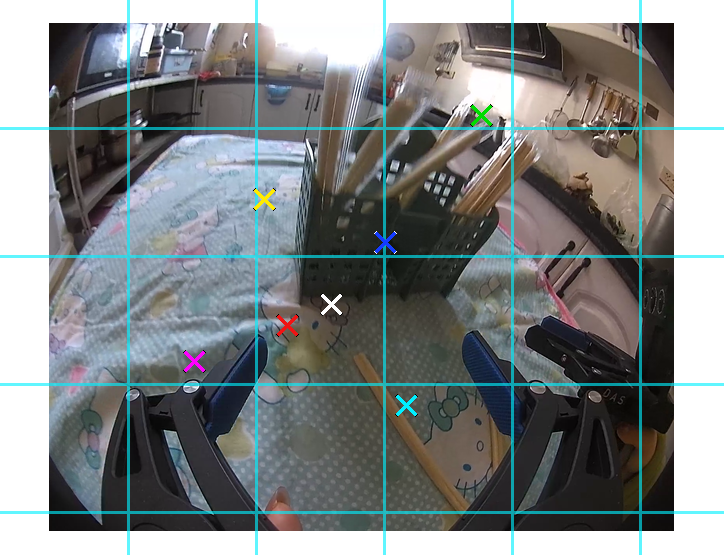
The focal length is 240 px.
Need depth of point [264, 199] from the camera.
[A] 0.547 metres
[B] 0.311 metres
B
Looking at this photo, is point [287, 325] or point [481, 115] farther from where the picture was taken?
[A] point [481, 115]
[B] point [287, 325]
A
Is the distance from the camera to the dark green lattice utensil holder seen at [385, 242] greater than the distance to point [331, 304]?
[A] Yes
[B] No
B
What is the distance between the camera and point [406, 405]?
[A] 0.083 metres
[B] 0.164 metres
B
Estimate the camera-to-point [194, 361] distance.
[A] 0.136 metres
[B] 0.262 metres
A
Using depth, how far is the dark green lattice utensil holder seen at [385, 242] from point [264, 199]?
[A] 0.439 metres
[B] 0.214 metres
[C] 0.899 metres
B
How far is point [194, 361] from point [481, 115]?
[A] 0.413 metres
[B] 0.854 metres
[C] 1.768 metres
C
